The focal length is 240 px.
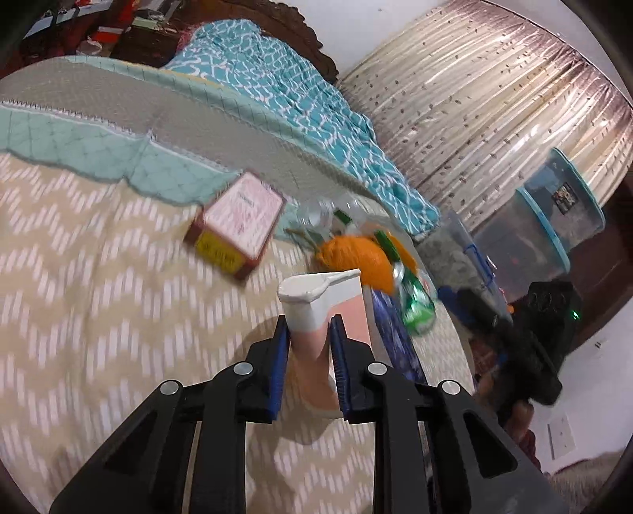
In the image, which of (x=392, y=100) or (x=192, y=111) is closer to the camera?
(x=192, y=111)

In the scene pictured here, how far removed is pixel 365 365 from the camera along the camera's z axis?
0.082 meters

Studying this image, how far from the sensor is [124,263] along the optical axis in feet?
0.393

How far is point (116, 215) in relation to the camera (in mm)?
128

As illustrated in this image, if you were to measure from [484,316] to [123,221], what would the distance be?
270mm

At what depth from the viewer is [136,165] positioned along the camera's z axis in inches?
6.34

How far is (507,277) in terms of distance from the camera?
65.0 cm

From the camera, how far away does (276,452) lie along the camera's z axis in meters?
0.122

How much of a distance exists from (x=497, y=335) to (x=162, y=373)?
22.4 centimetres

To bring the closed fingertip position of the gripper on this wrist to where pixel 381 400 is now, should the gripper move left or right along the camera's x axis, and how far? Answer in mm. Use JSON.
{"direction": "right", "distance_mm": 23}

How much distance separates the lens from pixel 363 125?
57.52 inches

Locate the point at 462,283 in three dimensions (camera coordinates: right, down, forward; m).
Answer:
(0.521, 0.062, 0.711)

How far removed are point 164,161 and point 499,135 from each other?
5.776ft

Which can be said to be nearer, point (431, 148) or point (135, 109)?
point (135, 109)

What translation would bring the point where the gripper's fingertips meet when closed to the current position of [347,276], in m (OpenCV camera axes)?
(0.024, -0.028, 0.018)

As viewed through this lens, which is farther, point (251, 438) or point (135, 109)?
point (135, 109)

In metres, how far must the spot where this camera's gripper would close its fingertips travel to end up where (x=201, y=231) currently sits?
0.100

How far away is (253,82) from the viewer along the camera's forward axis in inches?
29.98

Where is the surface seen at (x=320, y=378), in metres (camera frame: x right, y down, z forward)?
(0.005, 0.057, 0.113)

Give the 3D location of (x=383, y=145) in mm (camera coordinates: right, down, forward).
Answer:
(571, -937, 1674)

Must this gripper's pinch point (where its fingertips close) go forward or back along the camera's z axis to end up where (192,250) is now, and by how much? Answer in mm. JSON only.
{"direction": "forward", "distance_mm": 34}

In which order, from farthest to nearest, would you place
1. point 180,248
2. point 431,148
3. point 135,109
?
point 431,148
point 135,109
point 180,248

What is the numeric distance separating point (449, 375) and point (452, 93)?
1.894 metres

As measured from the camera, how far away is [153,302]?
0.404ft

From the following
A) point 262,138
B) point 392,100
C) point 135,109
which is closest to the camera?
point 135,109

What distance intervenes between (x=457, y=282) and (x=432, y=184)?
956mm

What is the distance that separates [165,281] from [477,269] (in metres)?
0.838
